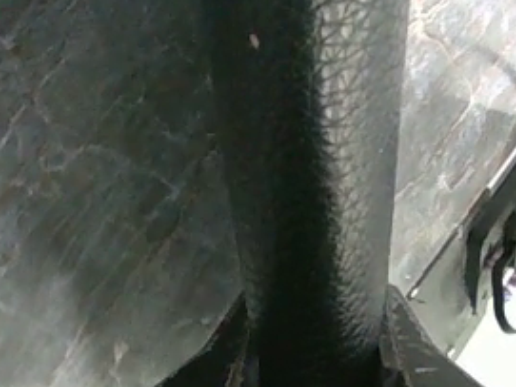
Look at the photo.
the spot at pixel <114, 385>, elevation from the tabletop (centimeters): 0.0
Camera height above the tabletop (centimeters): 11.1
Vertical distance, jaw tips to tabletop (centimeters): 5.0
